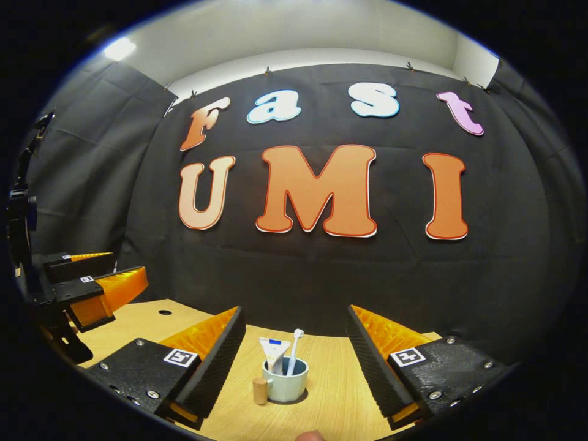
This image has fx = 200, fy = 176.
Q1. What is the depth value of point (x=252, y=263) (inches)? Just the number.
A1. 23.4

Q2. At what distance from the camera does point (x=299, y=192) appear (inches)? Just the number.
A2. 22.0

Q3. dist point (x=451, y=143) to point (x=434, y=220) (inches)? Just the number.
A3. 12.3

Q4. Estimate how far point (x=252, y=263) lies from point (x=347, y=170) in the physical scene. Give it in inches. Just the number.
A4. 16.9

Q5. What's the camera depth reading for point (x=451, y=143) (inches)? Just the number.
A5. 17.4

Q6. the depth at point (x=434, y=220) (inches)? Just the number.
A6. 17.8

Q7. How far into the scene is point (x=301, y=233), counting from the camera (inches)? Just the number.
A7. 21.8

